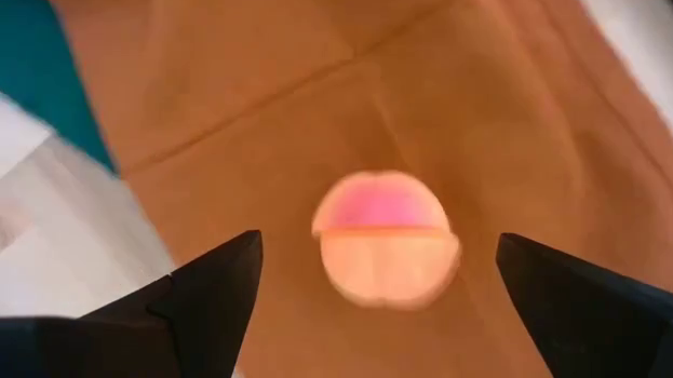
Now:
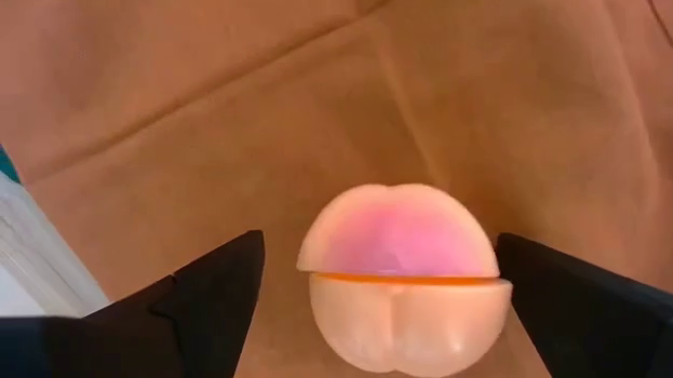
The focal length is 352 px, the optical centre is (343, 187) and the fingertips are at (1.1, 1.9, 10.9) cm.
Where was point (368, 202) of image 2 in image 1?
[361, 183]
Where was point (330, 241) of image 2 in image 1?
[334, 211]
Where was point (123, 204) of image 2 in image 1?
[191, 193]
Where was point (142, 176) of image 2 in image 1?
[204, 172]
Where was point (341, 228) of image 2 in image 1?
[342, 199]
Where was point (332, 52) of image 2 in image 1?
[337, 83]
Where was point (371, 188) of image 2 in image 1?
[362, 173]
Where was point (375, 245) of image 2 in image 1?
[363, 208]
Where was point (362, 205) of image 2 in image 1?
[356, 185]
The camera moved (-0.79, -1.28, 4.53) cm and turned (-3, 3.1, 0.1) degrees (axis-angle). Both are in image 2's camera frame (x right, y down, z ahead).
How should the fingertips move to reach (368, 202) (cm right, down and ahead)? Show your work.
Same point in image 1: (361, 183)
Lens distortion: small
Without the rotation = (361, 183) rotated by (3, -3.1, -0.1) degrees = (342, 165)
Parallax in y = 165 - 202 = -37 px
Pixels from centre = 165 - 187 = -22 px
Depth = (focal length × move down - pixels from centre × move ahead) / parallax = (352 × (-1.28) - (-22) × 4.53) / (-37) = (-450.56 - (-99.66)) / (-37) = -350.9 / (-37) = 9.5 cm
Right of the camera = (x - centre x) × depth / focal length = (368 - 343) × 9.5 / 352 = 0.7 cm
Down from the camera = (y - centre y) × depth / focal length = (202 - 187) × 9.5 / 352 = 0.4 cm
From the fingertips = (right, down, depth) - fingertips = (0.7, 0.4, 9.5) - (1.1, 1.9, 10.9) = (-0.4, -1.5, -1.4) cm
Between the fingers? no
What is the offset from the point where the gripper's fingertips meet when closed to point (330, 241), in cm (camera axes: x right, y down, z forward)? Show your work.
Same point in image 1: (334, 211)
Lens distortion: small
Without the rotation = (334, 211) rotated by (3, -3.1, -0.1) degrees = (315, 193)
Parallax in y = 193 - 241 = -48 px
Pixels from centre = 193 - 187 = 6 px
Depth = (focal length × move down - pixels from centre × move ahead) / parallax = (352 × (-1.28) - 6 × 4.53) / (-48) = (-450.56 - 27.18) / (-48) = -477.74 / (-48) = 10.0 cm
Right of the camera = (x - centre x) × depth / focal length = (330 - 343) × 10.0 / 352 = -0.4 cm
Down from the camera = (y - centre y) × depth / focal length = (241 - 187) × 10.0 / 352 = 1.5 cm
From the fingertips = (right, down, depth) - fingertips = (-0.4, 1.5, 10.0) - (1.1, 1.9, 10.9) = (-1.5, -0.4, -0.9) cm
Between the fingers? yes
